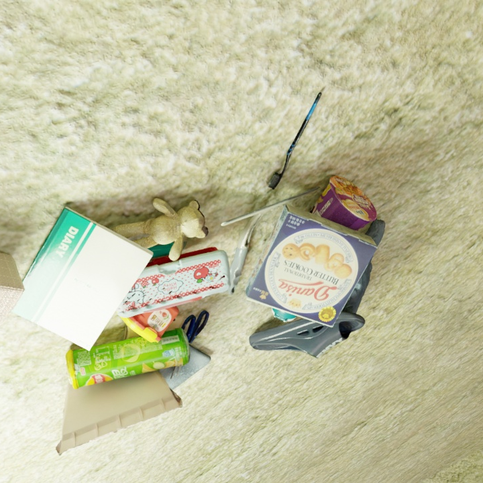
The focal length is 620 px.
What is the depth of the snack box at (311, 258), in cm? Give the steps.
Edge pixels: (331, 221), (289, 313)
Real span parallel to the image plane ~ 18.2 cm
Span in pixels = sqrt((331 - 289)**2 + (313 - 221)**2) = 101 px
Distance = focal length * real span / span in pixels = 620 * 18.2 / 101 = 111.7 cm
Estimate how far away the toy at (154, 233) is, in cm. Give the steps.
Edge pixels: (112, 228), (208, 233)
Real span parallel to the image plane ~ 15.5 cm
Span in pixels = sqrt((208 - 112)**2 + (233 - 228)**2) = 96 px
Distance = focal length * real span / span in pixels = 620 * 15.5 / 96 = 100.1 cm
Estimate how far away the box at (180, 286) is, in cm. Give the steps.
Edge pixels: (118, 308), (229, 276)
Real span parallel to the image plane ~ 19.4 cm
Span in pixels = sqrt((229 - 118)**2 + (308 - 276)**2) = 116 px
Distance = focal length * real span / span in pixels = 620 * 19.4 / 116 = 103.7 cm
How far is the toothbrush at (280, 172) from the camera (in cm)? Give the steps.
Edge pixels: (322, 93), (268, 187)
Real span parallel to the image plane ~ 18.3 cm
Span in pixels = sqrt((322 - 268)**2 + (187 - 93)**2) = 108 px
Distance = focal length * real span / span in pixels = 620 * 18.3 / 108 = 105.1 cm
